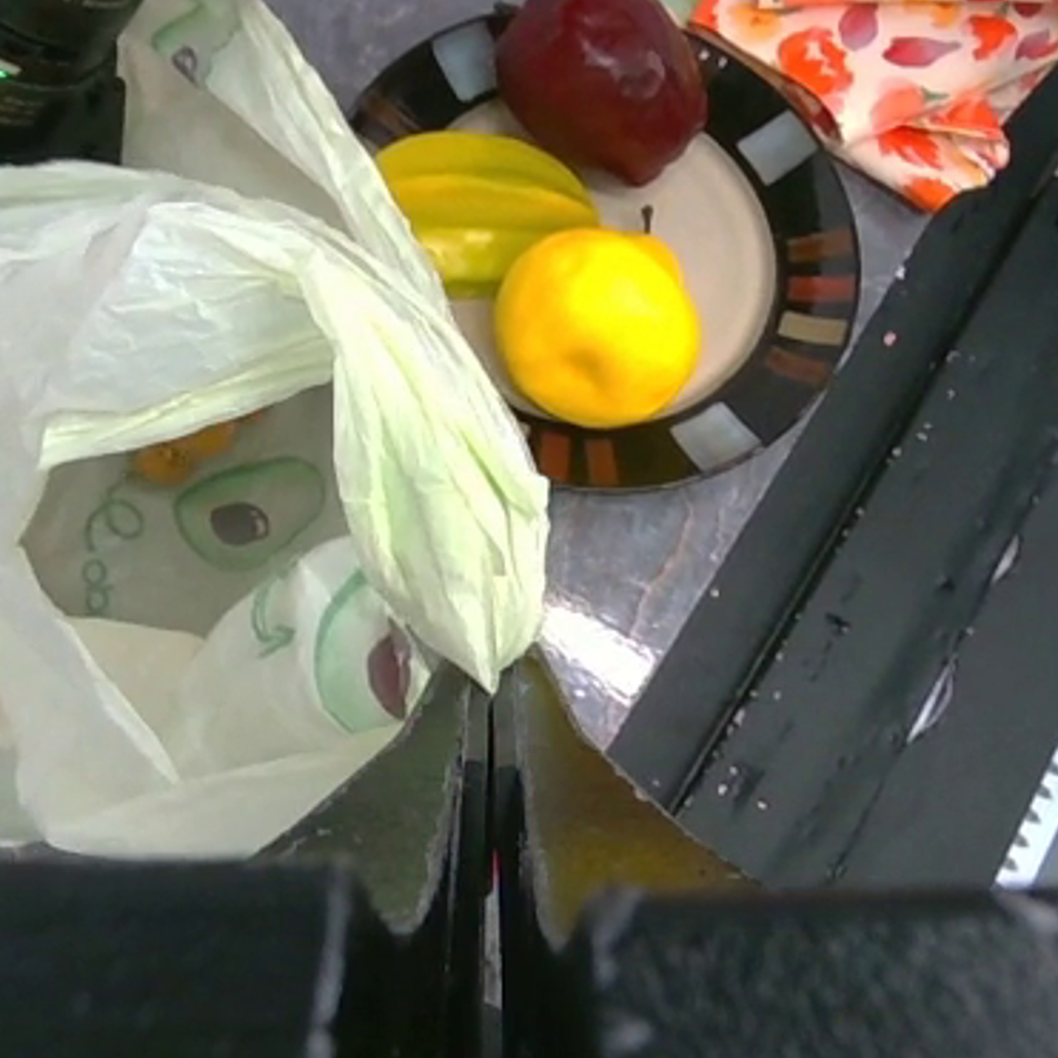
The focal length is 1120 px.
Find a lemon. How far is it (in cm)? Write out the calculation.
Location: (594, 309)
Edges: (494, 327), (697, 327)
Apparent span = 697 - 494 = 203 px
Actual span ~ 7.4 cm
Depth = focal length * actual span / apparent span = 1120 * 7.4 / 203 = 40.8 cm
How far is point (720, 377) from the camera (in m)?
0.45
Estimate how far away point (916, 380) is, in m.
0.49
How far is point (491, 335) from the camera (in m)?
0.44
